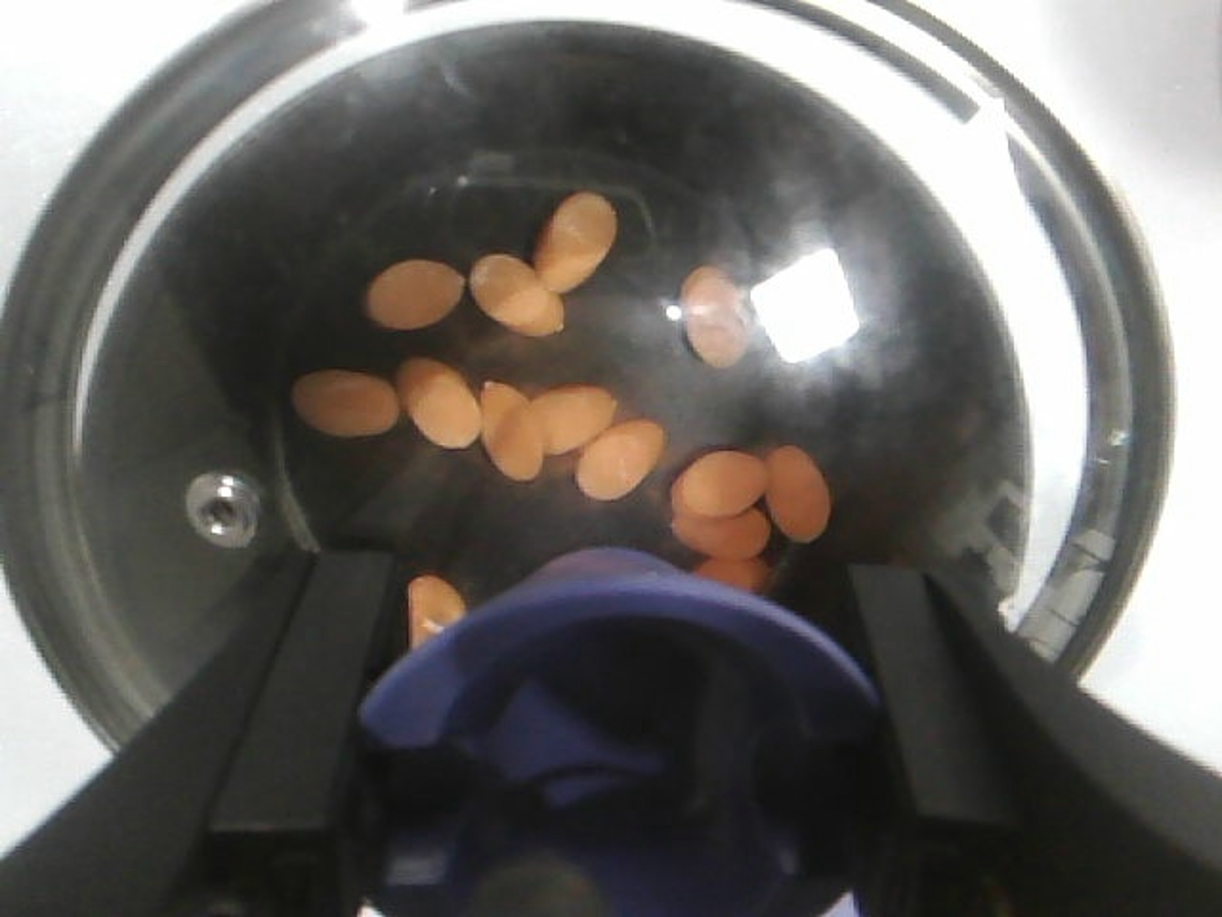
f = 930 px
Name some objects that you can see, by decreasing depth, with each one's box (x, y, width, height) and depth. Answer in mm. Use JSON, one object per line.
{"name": "orange almond", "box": [693, 556, 78, 36], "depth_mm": 260}
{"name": "orange almond", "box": [672, 508, 99, 52], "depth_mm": 258}
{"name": "orange almond", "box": [766, 445, 66, 98], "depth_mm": 255}
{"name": "orange almond", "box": [407, 575, 59, 73], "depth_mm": 255}
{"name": "orange almond", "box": [672, 451, 96, 67], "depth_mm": 254}
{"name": "orange almond", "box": [680, 266, 70, 103], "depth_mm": 252}
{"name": "orange almond", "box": [577, 420, 89, 81], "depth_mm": 251}
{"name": "orange almond", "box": [533, 384, 84, 71], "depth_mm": 247}
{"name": "orange almond", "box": [481, 382, 63, 99], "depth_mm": 246}
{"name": "orange almond", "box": [395, 357, 86, 92], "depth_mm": 244}
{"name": "orange almond", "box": [290, 369, 109, 68], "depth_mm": 243}
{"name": "orange almond", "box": [533, 191, 84, 101], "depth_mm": 242}
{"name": "orange almond", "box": [470, 254, 93, 80], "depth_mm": 241}
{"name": "orange almond", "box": [367, 260, 99, 71], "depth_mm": 240}

